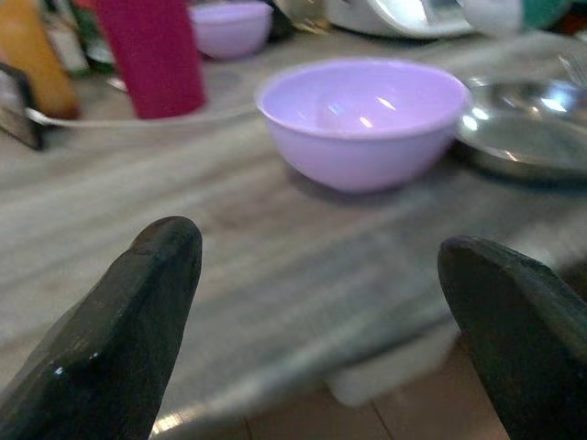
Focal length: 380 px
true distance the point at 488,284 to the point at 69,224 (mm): 275
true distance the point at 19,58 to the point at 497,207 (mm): 458
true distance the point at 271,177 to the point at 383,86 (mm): 118
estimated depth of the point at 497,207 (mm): 242
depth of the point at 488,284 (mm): 80
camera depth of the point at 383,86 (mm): 301
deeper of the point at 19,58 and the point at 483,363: point at 19,58
